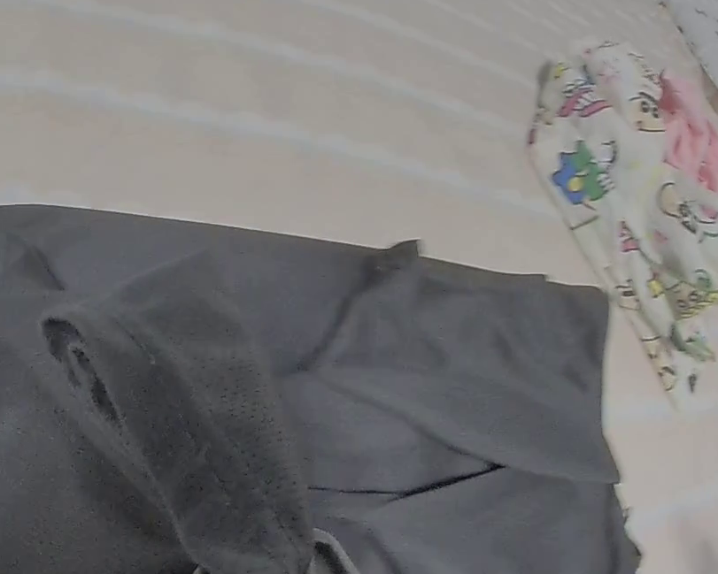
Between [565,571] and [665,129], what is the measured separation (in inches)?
14.59

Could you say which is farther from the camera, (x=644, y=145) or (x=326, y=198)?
(x=644, y=145)

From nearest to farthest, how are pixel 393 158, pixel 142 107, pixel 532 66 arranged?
pixel 142 107, pixel 393 158, pixel 532 66

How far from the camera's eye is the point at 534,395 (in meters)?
0.245

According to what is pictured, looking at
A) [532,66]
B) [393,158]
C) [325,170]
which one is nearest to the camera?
[325,170]

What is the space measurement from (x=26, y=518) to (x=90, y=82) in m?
0.222

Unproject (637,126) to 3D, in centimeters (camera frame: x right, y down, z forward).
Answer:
(24.8, -13.9, 37.0)

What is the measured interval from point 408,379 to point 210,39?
0.793ft

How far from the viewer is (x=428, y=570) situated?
0.179 metres

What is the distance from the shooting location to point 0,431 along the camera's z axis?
12.8 centimetres

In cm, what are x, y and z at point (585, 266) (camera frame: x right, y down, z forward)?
(17.9, -1.6, 35.2)

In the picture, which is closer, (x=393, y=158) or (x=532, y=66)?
(x=393, y=158)

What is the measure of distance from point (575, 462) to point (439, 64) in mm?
315

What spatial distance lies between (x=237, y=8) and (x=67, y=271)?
23.7cm

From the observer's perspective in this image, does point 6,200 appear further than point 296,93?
No

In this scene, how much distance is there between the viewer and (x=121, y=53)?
0.233 meters

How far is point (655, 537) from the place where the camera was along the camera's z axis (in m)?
0.284

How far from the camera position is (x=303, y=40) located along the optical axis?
30.5 cm

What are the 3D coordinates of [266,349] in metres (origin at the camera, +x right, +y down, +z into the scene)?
(-0.040, 0.028, 0.197)

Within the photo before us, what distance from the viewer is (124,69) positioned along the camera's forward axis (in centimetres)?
22.9

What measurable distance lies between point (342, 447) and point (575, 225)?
0.269 metres

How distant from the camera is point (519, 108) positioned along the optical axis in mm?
401

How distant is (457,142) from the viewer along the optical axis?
13.14 inches
